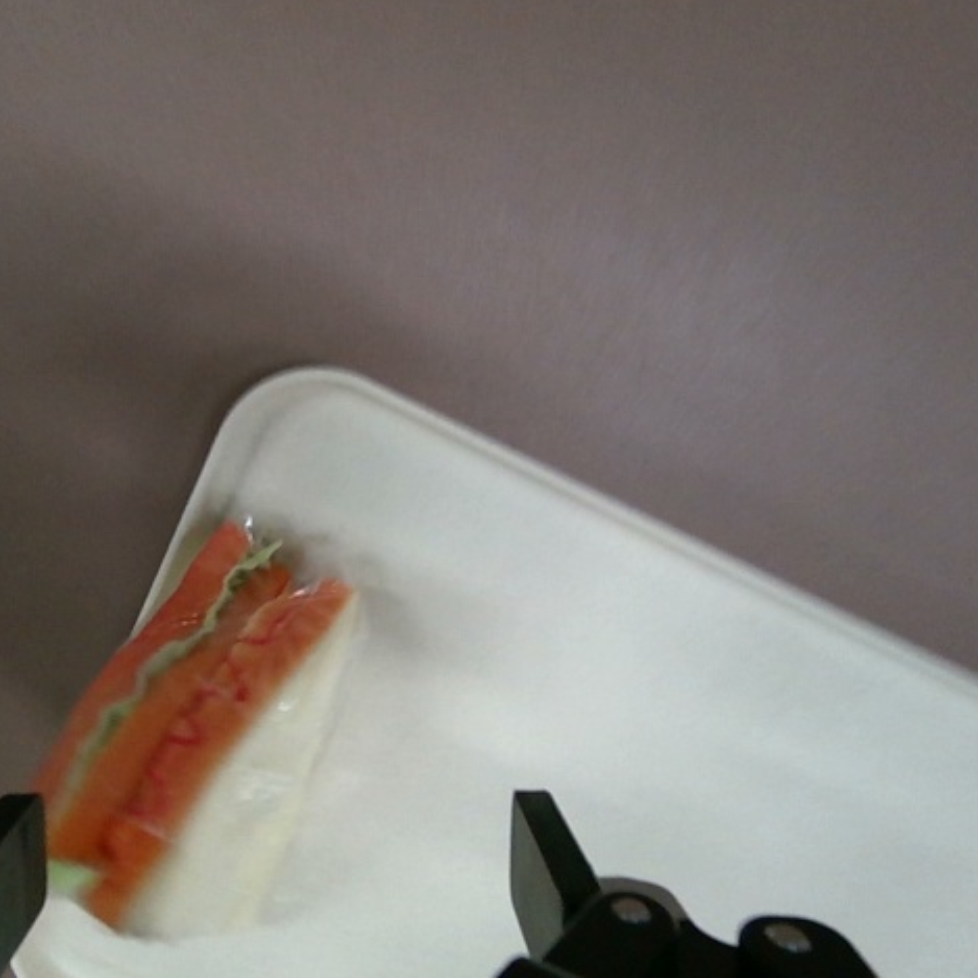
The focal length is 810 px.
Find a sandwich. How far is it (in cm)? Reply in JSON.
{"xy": [209, 728], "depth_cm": 22.7}
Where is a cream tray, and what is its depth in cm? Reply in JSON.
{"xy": [657, 666], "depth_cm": 28.0}
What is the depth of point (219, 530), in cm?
27.0
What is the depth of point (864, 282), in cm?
25.4
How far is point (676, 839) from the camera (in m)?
0.29
